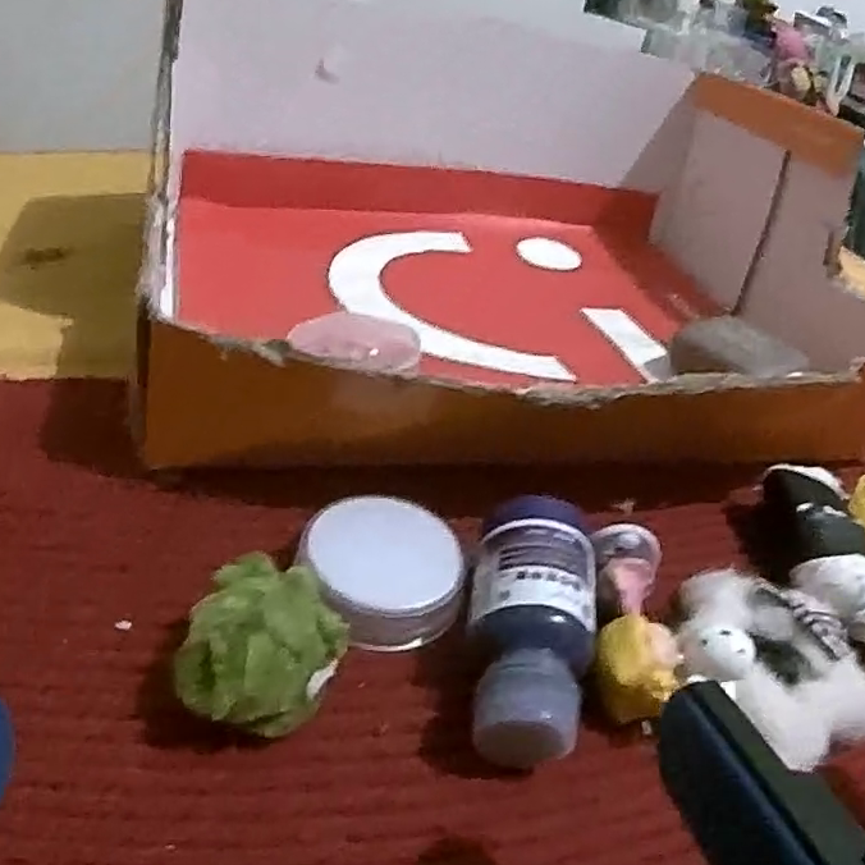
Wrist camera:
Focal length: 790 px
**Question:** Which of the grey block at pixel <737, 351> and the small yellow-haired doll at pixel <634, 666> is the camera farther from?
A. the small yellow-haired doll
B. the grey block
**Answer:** B

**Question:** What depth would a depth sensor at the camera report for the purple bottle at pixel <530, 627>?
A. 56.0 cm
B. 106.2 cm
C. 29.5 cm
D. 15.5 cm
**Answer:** D

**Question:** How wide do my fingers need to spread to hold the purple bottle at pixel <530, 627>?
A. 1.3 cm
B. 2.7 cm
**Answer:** B

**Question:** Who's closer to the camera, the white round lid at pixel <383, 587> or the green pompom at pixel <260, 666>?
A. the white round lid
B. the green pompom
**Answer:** B

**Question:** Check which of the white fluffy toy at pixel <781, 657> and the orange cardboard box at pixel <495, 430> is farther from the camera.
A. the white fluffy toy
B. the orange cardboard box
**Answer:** B

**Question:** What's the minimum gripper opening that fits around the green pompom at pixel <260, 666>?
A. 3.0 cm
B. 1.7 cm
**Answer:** A

